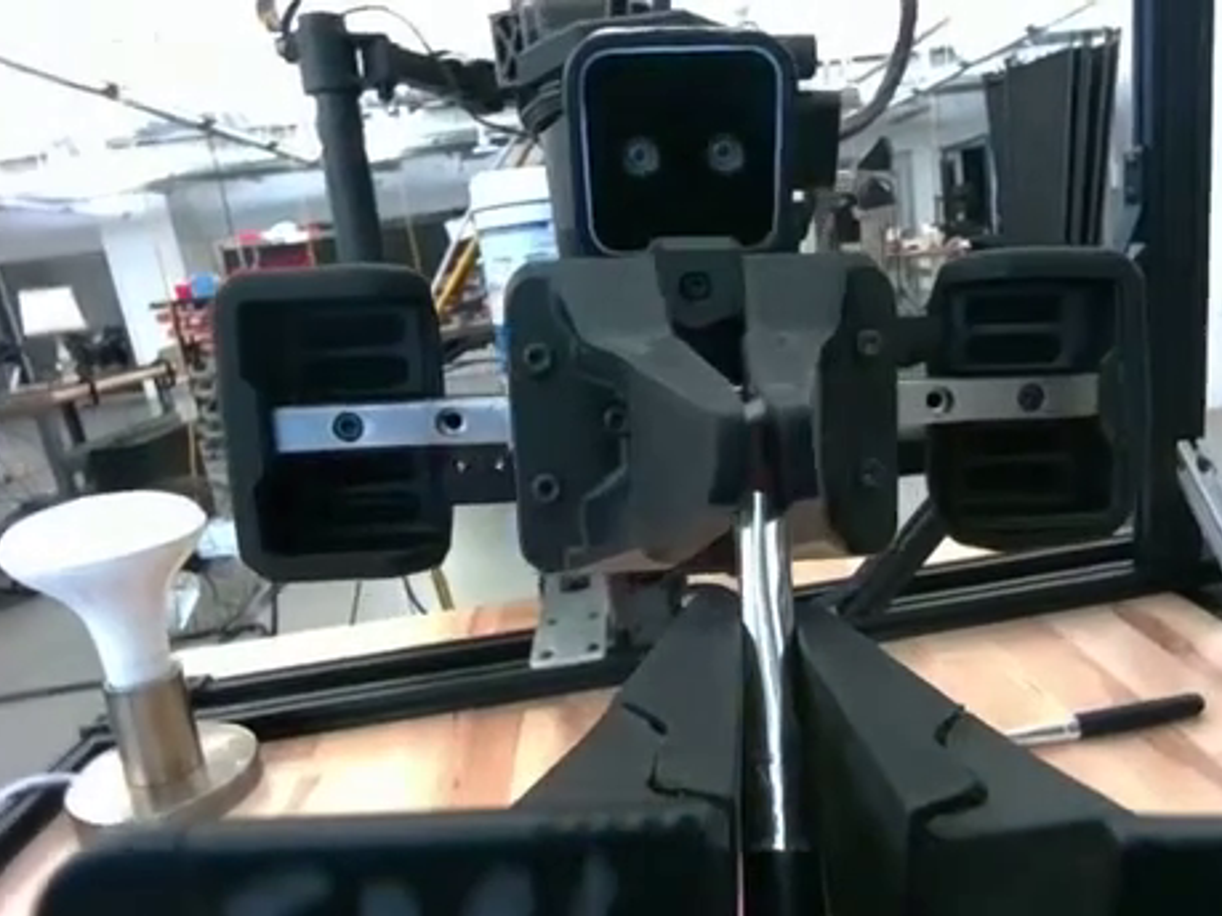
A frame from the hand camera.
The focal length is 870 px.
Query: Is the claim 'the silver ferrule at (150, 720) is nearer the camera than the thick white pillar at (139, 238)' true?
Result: yes
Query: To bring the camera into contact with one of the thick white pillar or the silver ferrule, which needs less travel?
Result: the silver ferrule
